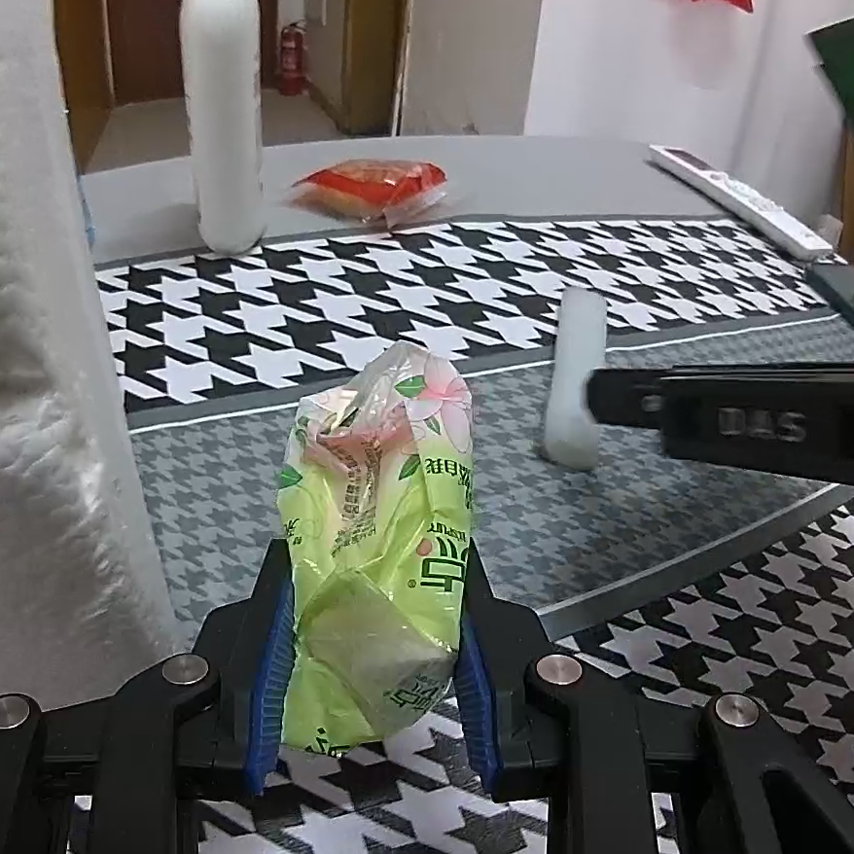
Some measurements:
Measured from the camera, the green plastic tissue pack is 11.7 centimeters away.
The estimated width of the green plastic tissue pack is 3.4 centimeters.
